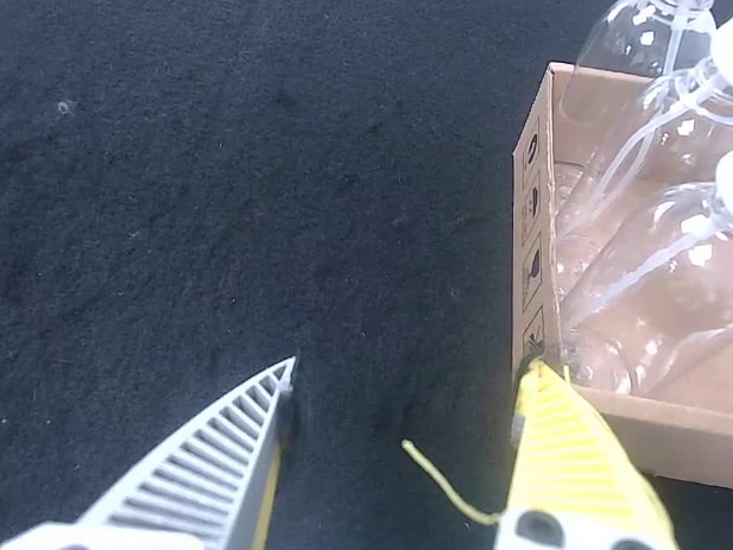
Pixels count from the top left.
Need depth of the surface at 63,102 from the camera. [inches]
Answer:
The surface at 63,102 sits about 11.2 inches away.
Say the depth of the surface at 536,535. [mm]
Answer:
Roughly 77 millimetres.
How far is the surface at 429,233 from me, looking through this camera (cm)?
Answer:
Estimated at 24.4 centimetres.
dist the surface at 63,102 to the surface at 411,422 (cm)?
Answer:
It's about 24.5 centimetres.
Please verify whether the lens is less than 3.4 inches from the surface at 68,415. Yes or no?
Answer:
no
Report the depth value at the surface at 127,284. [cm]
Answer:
22.5 centimetres or so.
